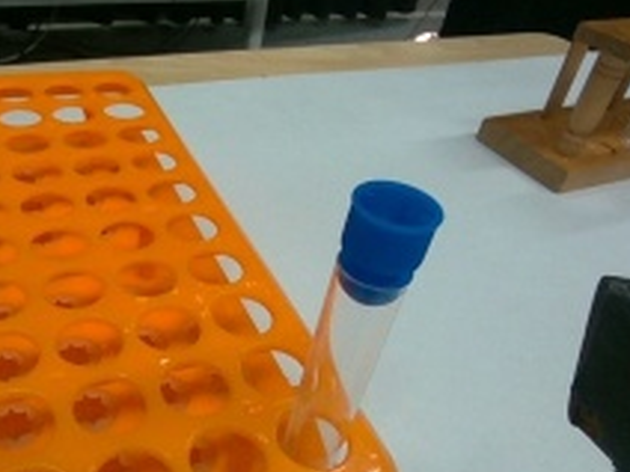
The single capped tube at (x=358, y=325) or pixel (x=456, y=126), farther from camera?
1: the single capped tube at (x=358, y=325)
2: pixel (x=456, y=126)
2
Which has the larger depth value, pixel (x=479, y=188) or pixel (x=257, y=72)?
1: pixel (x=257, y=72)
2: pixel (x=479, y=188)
1
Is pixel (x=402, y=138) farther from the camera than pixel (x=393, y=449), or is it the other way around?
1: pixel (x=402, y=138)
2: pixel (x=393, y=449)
1
